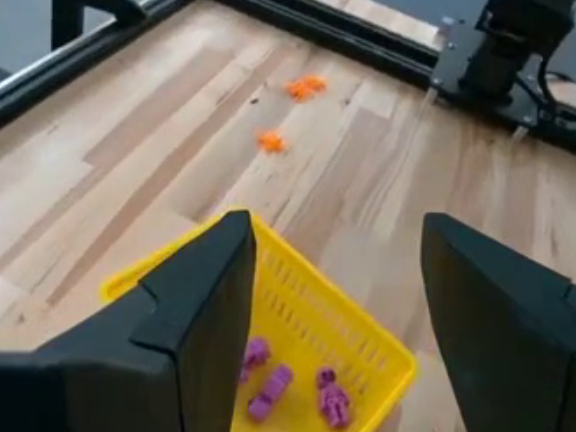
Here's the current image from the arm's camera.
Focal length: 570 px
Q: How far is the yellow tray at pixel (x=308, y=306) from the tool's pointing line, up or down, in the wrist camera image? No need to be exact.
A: Down 16 cm.
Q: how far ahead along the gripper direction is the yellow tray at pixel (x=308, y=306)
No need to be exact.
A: About 21 cm.
